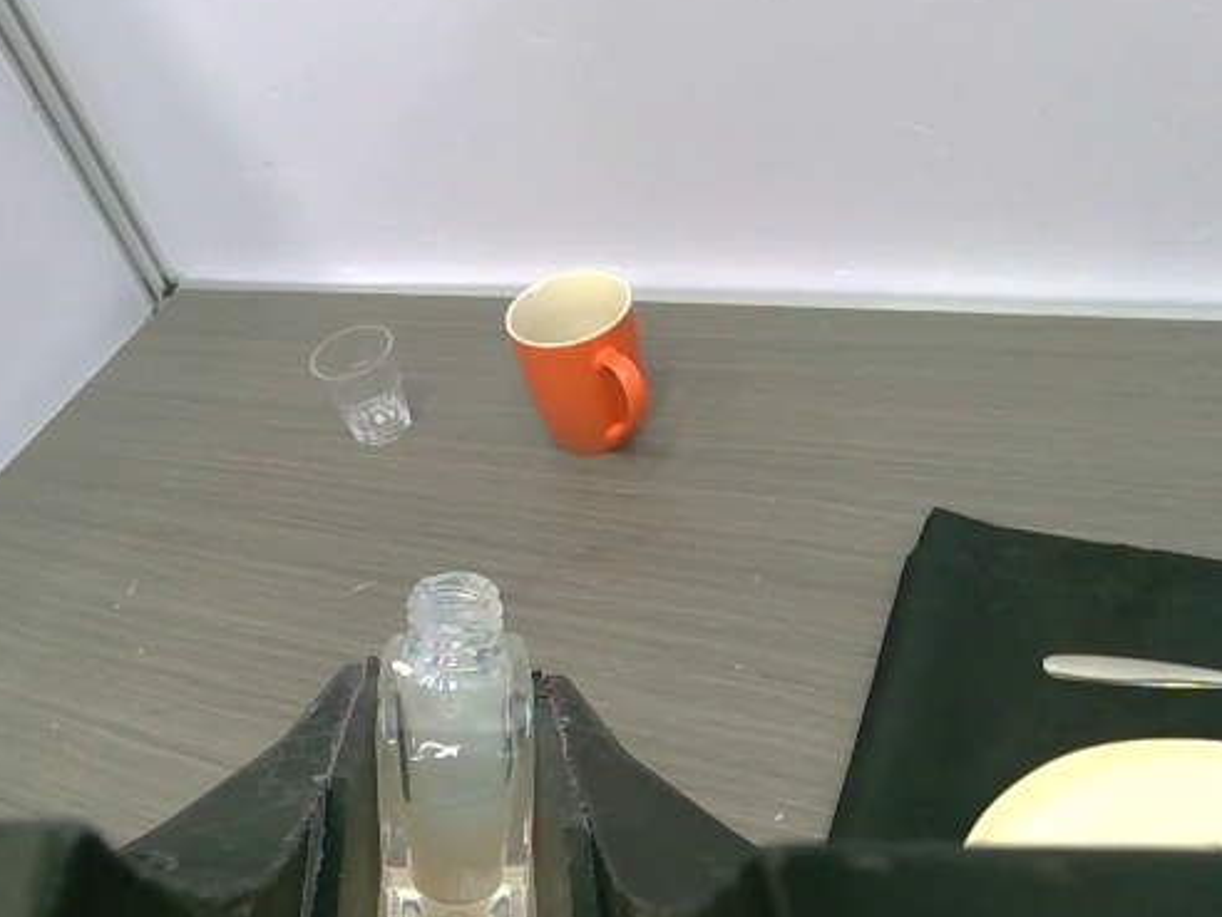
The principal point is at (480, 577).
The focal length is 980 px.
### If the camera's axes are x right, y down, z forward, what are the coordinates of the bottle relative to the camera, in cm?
(-0.3, 1.3, 12.6)

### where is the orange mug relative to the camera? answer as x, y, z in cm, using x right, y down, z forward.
(5.2, -17.9, 65.3)

